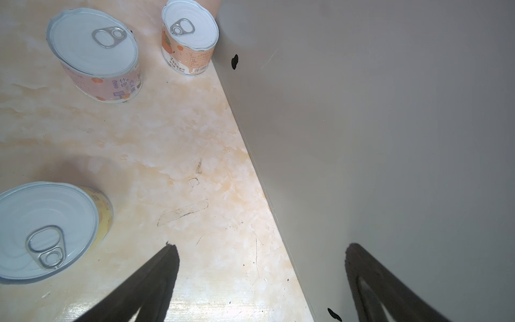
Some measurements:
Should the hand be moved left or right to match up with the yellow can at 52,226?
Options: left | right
left

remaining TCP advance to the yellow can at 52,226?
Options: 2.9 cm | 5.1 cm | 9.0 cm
5.1 cm

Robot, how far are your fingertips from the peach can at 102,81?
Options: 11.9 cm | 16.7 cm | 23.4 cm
23.4 cm

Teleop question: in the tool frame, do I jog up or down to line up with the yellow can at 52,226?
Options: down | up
down

